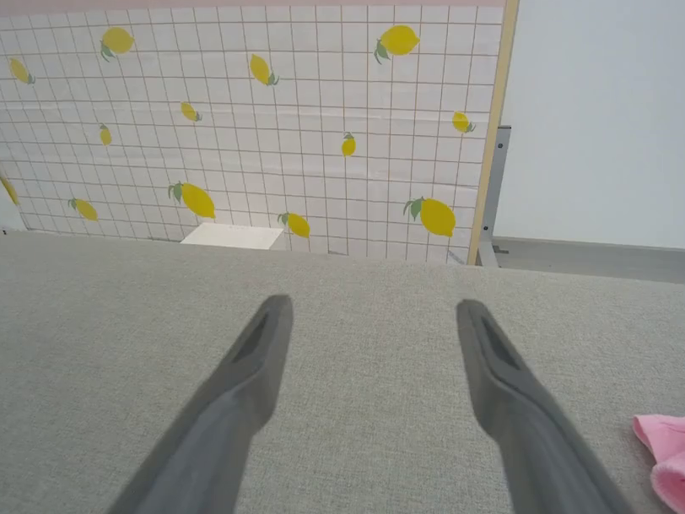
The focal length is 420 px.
Question: in the picture how much farther away pixel 342,262 is than pixel 14,494
A) 95.9 centimeters
B) 19.9 centimeters
C) 43.7 centimeters
Answer: B

Question: Which is the more faraway one, pixel 178,210 or pixel 600,391?
A) pixel 600,391
B) pixel 178,210
Answer: B

Question: Give the depth of pixel 329,384 relative to the camera.
A) 6.9 centimeters
B) 29.1 centimeters
C) 59.8 centimeters
D) 14.2 centimeters
Answer: B

Question: How much distance separates the camera from pixel 229,177?
A) 89.6 centimeters
B) 144.2 centimeters
Answer: A

Question: How far off is pixel 164,371 from whoever took this picture?
A) 7.8 centimeters
B) 18.8 centimeters
C) 29.3 centimeters
D) 12.1 centimeters
Answer: C

